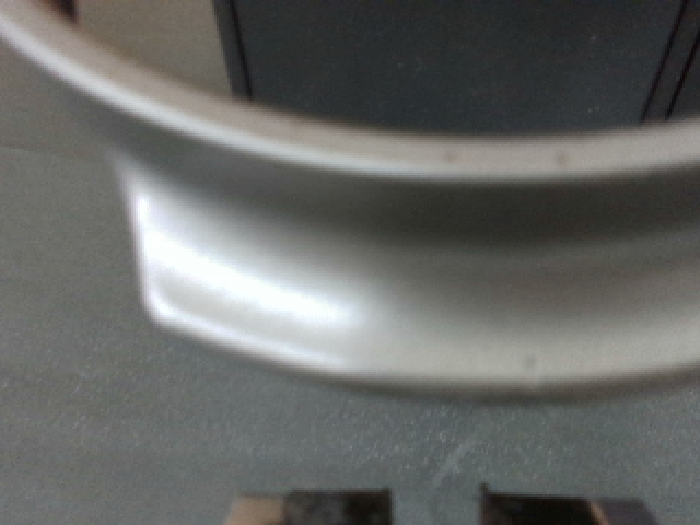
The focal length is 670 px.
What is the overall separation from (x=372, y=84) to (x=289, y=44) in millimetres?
25

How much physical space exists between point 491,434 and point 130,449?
0.481 ft

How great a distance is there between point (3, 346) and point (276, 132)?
30.5cm

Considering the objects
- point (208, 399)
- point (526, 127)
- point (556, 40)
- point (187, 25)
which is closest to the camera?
point (556, 40)

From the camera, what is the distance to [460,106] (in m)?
0.19

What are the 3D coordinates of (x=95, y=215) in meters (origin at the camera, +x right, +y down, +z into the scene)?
(-0.141, -0.025, 0.358)

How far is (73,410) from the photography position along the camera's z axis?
28.8 centimetres

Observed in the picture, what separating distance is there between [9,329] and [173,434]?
9.8 centimetres

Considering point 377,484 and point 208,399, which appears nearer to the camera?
point 377,484

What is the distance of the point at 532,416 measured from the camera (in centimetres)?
27.2

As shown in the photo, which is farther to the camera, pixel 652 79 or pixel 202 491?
pixel 202 491

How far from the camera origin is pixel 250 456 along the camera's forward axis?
270 mm

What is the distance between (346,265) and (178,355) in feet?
0.88

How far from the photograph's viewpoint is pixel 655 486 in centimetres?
25.9

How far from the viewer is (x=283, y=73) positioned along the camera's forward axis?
0.615ft

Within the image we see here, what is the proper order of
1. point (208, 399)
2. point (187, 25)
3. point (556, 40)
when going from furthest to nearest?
point (187, 25) → point (208, 399) → point (556, 40)

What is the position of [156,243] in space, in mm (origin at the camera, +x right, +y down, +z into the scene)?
(-17, -2, 57)

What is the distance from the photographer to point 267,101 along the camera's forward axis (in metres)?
0.20

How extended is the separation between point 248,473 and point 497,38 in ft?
0.61

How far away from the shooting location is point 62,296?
12.75 inches

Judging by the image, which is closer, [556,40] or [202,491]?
[556,40]

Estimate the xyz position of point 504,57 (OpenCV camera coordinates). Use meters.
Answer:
(0.037, -0.053, 0.176)

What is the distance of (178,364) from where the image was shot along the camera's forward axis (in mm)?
302
